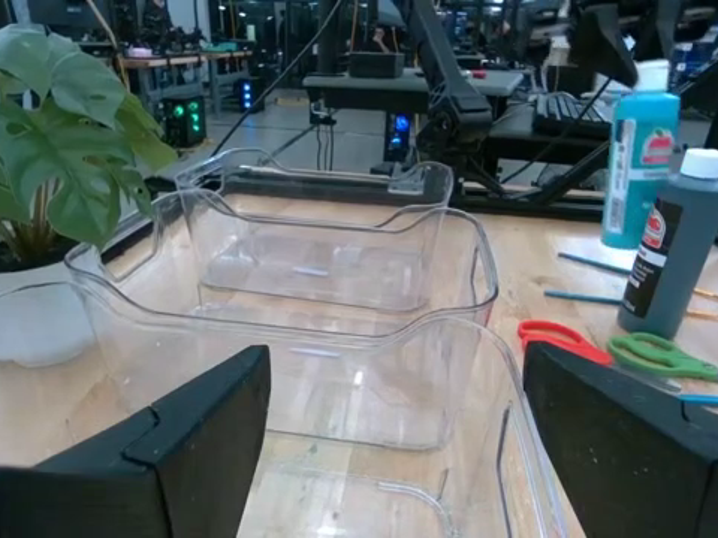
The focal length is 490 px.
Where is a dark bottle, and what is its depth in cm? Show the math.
Location: (685, 215)
Edge pixels: (641, 331), (712, 150)
Apparent span = √((712 − 641)² + (331 − 150)²) = 194 px
True span ≈ 15.7 cm
Distance from the camera = focal length × true span / apparent span = 490 × 15.7 / 194 = 39.7 cm
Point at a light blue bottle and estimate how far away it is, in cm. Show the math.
Location: (649, 109)
Edge pixels: (625, 247), (656, 60)
Apparent span = √((656 − 625)² + (247 − 60)²) = 190 px
True span ≈ 16.9 cm
Distance from the camera = focal length × true span / apparent span = 490 × 16.9 / 190 = 43.6 cm
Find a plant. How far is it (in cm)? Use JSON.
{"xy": [35, 163], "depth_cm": 25.7}
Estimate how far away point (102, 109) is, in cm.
28.7
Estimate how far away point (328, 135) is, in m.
1.364
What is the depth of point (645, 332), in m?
0.413
